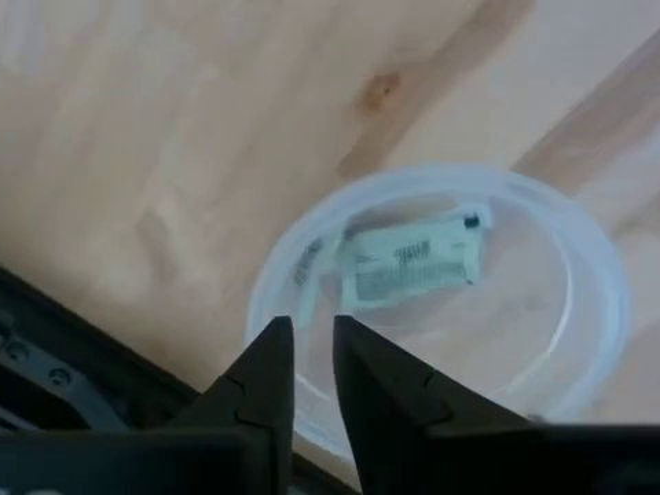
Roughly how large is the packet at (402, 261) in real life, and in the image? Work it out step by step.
True span ~ 5.7 cm
Edges: (341, 277), (485, 241)
Span in the image = sqrt((485 - 341)**2 + (277 - 241)**2) = 148 px
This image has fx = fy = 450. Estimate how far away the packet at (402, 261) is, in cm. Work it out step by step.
Distance = focal length * true span / span in the image = 450 * 5.7 / 148 = 17.3 cm
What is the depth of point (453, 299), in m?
0.19
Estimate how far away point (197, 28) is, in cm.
14.9
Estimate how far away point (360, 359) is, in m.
0.08
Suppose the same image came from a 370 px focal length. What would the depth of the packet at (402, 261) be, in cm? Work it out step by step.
Distance = focal length * true span / span in the image = 370 * 5.7 / 148 = 14.2 cm
